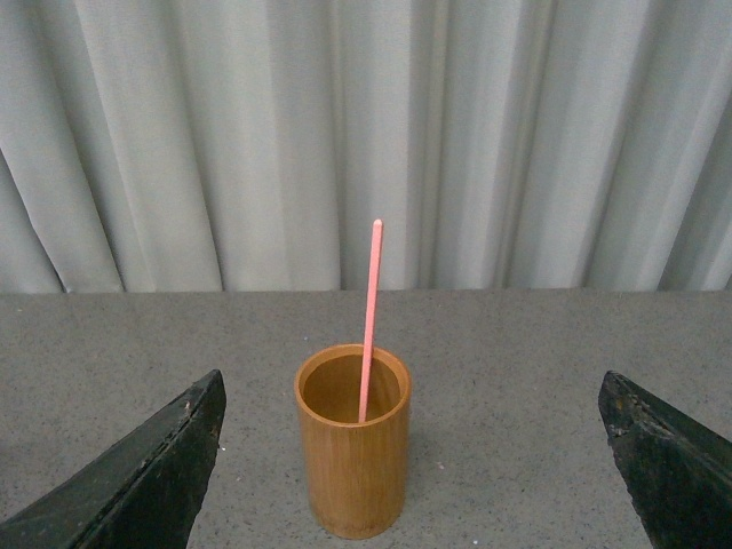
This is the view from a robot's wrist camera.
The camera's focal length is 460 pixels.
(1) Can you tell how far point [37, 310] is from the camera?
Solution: ~61.4 cm
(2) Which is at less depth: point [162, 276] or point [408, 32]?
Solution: point [408, 32]
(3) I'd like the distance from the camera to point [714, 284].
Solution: ~66.2 cm
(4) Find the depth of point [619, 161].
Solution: ~62.0 cm
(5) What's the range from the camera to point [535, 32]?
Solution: ~53.3 cm
